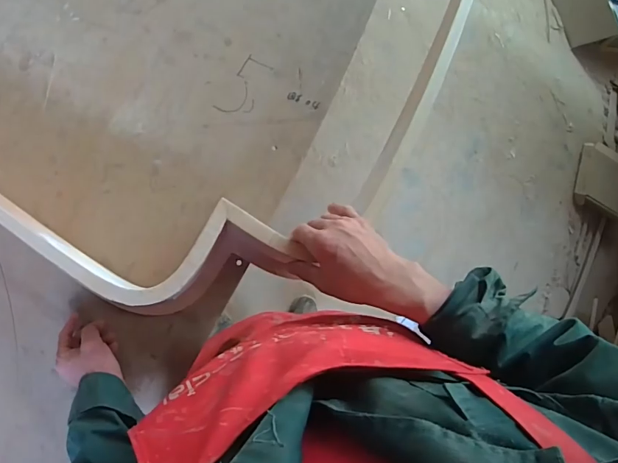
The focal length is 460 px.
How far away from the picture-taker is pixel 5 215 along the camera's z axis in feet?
1.52

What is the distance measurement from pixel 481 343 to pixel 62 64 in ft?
2.30

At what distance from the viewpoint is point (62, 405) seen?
55.7 cm

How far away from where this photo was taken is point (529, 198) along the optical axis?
170.1 centimetres

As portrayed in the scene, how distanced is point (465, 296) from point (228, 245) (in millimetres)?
341

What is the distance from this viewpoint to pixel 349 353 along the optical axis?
35.1 cm

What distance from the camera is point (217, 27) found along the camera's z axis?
67.3 cm

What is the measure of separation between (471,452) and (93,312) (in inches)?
21.28

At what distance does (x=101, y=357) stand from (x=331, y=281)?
298 mm

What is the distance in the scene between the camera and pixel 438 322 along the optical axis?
1.454ft

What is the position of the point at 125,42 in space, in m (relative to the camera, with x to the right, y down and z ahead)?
(-0.281, -0.308, 0.641)

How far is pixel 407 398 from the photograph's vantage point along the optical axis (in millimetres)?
279

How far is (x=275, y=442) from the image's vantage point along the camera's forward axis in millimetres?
248

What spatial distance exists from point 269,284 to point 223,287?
31.13 inches

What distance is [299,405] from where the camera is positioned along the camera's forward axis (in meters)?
0.29

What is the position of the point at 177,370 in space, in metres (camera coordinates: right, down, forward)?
(-0.176, 0.199, 0.601)

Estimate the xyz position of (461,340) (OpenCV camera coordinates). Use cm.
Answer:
(15.5, 10.5, 42.3)
